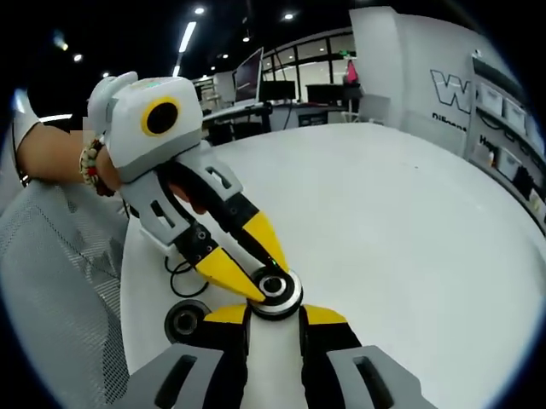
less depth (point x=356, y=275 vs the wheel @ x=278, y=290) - the wheel @ x=278, y=290
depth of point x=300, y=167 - 33.5 centimeters
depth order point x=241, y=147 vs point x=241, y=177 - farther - point x=241, y=147
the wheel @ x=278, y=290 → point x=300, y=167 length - 26.4 centimeters
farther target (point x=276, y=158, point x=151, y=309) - point x=276, y=158
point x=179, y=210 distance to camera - 11.6 centimeters
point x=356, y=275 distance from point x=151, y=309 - 19.2 centimeters
